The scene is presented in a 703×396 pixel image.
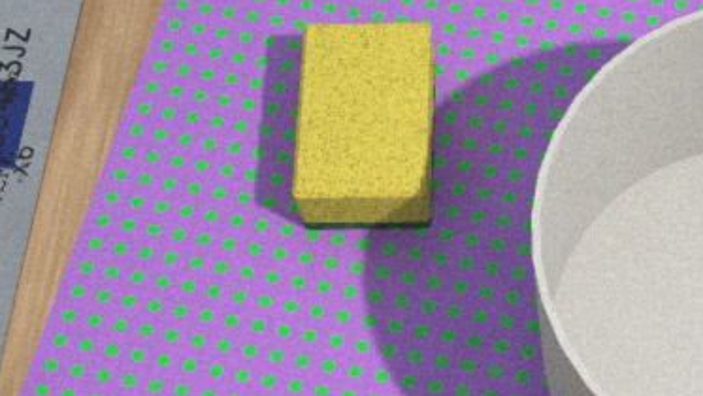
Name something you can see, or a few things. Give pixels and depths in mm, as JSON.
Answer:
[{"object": "sponge", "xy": [366, 127], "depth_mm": 640}]

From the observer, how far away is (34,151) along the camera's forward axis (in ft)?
5.408

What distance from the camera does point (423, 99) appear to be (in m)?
0.643

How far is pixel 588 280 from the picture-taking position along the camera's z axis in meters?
0.627

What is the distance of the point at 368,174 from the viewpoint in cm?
63.0

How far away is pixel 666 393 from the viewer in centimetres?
60.0
